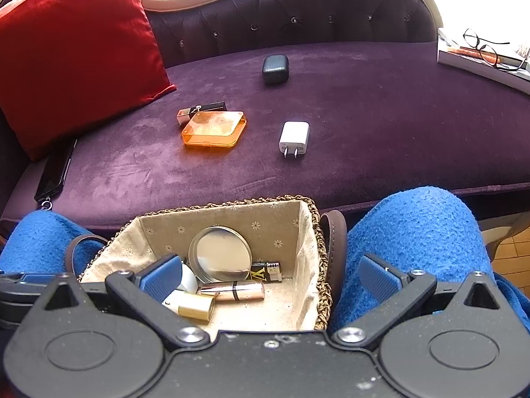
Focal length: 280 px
[request] Could you tell me whether the white charger would fit into a gap 0.02 m wide?
Options: No | Yes
[reply] No
[request] I'm trying to figure out if the woven basket or the white charger is closer to the camera. Which?
Options: the white charger | the woven basket
[reply] the woven basket
[request] From the camera's point of view, which is nearer: the orange case @ (214, 128) or the dark earbud case @ (275, 69)?
Options: the orange case | the dark earbud case
[reply] the orange case
[request] If I drew a straight line from the red cushion @ (70, 40) to the dark earbud case @ (275, 69), how long would it be?
Options: 0.410 m | 0.742 m
[reply] 0.410 m
[request] I'd like the distance from the camera to the red cushion.
Options: 0.184 m | 0.365 m
[reply] 0.365 m
